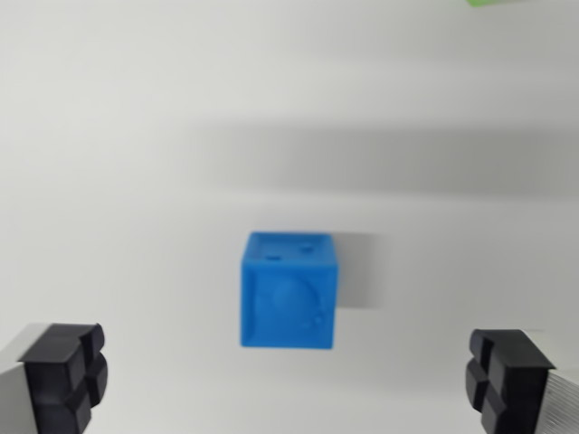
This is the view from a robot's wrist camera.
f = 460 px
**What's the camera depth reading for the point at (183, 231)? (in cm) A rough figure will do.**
30

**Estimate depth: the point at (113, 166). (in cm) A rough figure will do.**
28

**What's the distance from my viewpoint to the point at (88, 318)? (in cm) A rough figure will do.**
31

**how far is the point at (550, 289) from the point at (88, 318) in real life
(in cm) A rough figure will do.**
31

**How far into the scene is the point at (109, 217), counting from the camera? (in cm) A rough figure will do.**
29

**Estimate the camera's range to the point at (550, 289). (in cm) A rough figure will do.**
31

